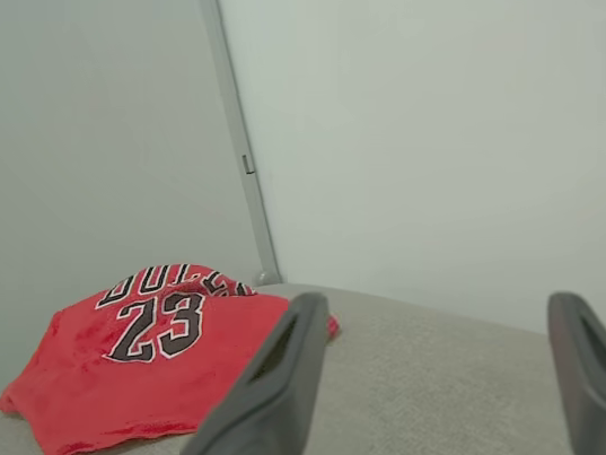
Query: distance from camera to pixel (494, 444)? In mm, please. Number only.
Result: 318
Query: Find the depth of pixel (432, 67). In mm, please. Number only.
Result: 693
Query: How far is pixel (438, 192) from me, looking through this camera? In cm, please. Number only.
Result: 73.8
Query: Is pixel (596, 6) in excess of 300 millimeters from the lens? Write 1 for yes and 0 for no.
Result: 1
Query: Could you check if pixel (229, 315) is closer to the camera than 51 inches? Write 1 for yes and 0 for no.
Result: 1
